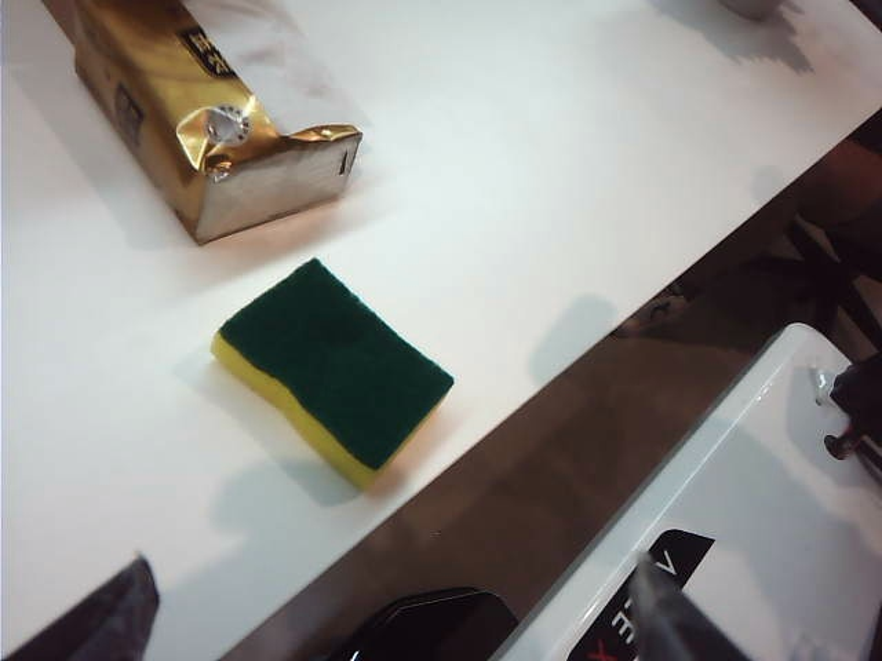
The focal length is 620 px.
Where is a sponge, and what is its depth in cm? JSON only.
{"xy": [308, 344], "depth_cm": 31.0}
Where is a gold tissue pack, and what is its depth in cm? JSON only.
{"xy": [190, 123], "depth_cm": 31.4}
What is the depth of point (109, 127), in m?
0.361
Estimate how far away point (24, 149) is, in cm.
33.4
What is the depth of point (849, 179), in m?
1.142
